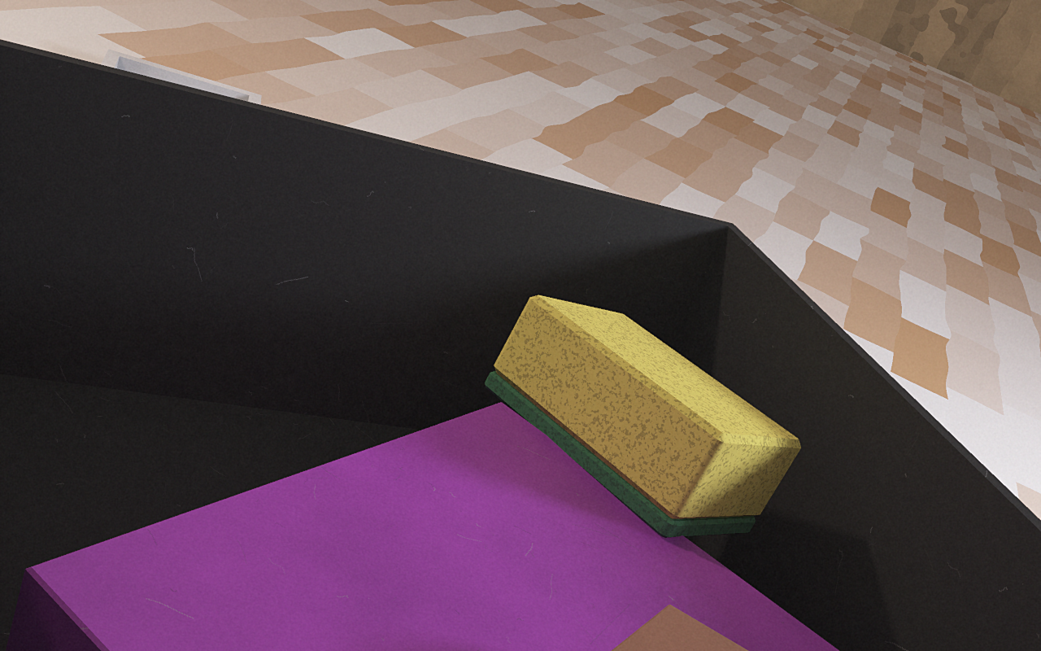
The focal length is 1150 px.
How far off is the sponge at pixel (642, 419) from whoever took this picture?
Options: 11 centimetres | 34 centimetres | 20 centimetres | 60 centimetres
34 centimetres
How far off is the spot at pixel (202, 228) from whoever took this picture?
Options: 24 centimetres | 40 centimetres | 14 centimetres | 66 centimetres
40 centimetres
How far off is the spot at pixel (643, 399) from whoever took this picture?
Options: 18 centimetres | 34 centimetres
34 centimetres
